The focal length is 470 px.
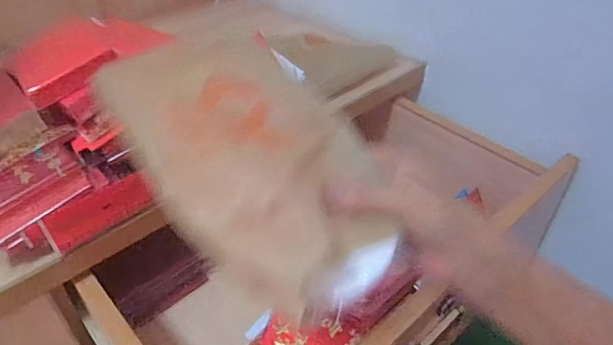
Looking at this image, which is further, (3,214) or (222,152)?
(3,214)

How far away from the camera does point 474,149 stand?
584 mm

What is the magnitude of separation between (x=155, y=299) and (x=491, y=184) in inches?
16.37

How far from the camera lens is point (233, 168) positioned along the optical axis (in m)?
0.280

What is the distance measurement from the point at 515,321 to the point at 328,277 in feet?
0.420

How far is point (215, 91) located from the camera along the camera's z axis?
323mm

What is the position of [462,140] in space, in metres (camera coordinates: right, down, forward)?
(0.197, -0.041, 0.596)

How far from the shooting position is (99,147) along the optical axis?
409mm

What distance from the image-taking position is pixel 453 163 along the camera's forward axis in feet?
2.022

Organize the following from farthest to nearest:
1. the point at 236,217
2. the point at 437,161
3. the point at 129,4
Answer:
1. the point at 129,4
2. the point at 437,161
3. the point at 236,217

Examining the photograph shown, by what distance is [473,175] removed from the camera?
0.600 m

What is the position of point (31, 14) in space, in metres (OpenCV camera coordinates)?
(-0.424, -0.244, 0.729)

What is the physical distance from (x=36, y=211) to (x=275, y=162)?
0.225 m

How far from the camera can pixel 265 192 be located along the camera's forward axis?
0.273 m

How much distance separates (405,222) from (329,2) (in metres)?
0.550

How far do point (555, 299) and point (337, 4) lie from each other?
581 millimetres

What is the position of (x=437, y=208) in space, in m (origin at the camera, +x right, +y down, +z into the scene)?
(0.080, 0.022, 0.290)

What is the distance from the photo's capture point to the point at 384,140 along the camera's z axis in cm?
68.2

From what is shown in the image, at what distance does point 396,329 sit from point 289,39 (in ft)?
1.341

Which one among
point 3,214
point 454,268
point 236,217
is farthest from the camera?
point 3,214

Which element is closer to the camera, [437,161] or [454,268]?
[454,268]

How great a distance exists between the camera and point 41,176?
396 mm

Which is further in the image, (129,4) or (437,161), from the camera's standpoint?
(129,4)
